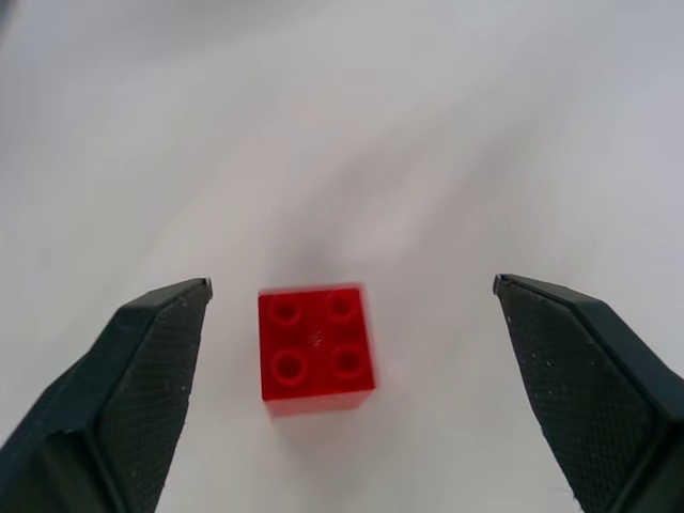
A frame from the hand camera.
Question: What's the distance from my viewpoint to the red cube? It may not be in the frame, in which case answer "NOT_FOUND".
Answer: 121 mm

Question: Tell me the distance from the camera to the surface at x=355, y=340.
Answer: 123 mm

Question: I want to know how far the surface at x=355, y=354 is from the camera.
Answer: 120 mm

